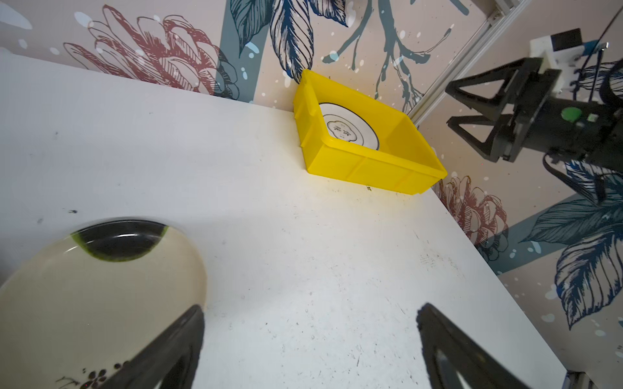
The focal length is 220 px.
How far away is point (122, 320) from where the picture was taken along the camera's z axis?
205 mm

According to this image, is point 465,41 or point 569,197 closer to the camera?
point 569,197

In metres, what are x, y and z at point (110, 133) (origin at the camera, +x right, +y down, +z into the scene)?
(-0.282, -0.075, 0.308)

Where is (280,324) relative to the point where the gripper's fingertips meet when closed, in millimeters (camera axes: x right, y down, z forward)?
(-35, 101, 170)

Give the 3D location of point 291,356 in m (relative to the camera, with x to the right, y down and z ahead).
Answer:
(-0.022, 0.177, 0.249)

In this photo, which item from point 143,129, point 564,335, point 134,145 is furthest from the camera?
point 564,335

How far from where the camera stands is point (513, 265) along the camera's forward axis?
1.894 ft

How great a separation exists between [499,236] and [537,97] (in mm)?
506

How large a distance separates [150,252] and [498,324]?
2.075 ft

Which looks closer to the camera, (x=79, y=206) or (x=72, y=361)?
(x=72, y=361)

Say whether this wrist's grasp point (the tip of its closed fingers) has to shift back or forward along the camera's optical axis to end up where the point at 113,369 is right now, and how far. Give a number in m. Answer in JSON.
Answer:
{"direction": "forward", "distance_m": 0.090}

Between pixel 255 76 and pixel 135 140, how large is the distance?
0.900 ft

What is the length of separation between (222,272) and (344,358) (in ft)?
0.599

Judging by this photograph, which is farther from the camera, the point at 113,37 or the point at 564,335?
the point at 564,335

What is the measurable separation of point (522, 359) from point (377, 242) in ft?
1.142

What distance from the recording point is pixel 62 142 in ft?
0.894

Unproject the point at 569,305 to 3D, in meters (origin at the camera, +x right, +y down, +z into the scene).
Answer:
(0.592, 0.249, 0.499)

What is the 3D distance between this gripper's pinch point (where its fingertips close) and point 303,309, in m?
0.214

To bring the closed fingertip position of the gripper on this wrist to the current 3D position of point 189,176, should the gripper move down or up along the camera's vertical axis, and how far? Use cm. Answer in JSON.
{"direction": "up", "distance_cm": 6.9}

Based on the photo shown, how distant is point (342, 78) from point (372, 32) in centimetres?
11.6

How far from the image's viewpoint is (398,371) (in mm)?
295

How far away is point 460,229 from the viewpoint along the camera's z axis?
0.618 meters

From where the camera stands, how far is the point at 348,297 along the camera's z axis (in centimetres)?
32.7

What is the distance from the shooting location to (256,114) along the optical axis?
493 millimetres

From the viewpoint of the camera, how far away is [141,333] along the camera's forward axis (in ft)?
0.675

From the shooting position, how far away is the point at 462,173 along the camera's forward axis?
0.671 meters

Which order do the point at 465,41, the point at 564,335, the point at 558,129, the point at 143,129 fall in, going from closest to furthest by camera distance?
the point at 558,129 < the point at 143,129 < the point at 564,335 < the point at 465,41
